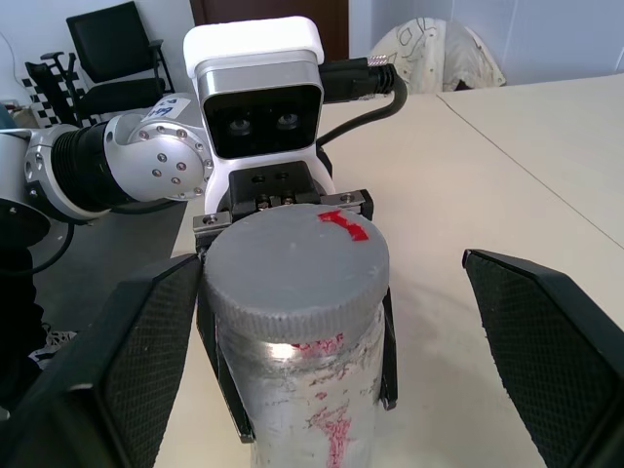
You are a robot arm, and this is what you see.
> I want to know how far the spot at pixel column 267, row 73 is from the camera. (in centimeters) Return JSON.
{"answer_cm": 13.0}
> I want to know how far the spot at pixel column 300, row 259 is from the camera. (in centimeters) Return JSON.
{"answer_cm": 9.8}
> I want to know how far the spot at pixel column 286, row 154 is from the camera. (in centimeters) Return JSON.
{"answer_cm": 16.5}
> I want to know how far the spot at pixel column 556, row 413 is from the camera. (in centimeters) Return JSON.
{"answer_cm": 6.7}
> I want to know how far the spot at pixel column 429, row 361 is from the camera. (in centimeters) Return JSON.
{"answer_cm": 25.9}
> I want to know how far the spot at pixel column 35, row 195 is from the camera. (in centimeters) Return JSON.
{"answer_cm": 24.9}
